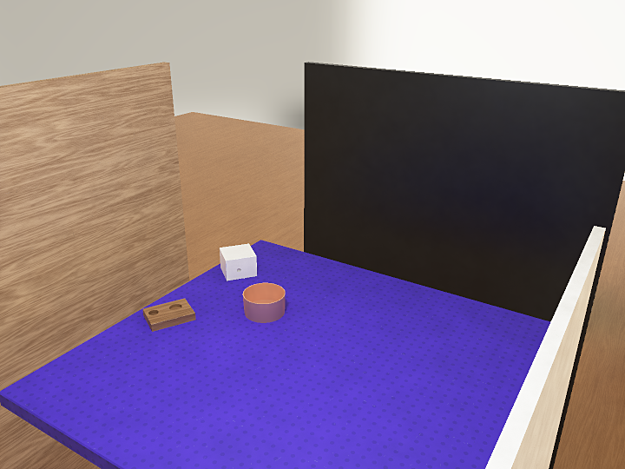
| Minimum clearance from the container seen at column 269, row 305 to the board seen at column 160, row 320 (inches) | 4 inches |
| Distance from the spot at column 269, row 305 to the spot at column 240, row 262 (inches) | 8 inches |
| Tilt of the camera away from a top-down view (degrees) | 66 deg |
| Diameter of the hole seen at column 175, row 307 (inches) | 1 inch |
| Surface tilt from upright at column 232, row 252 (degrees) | 90 deg |
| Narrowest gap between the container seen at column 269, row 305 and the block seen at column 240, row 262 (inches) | 4 inches |
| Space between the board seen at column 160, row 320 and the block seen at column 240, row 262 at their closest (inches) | 5 inches |
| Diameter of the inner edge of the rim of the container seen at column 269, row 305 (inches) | 3 inches |
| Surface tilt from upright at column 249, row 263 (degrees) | 0 deg |
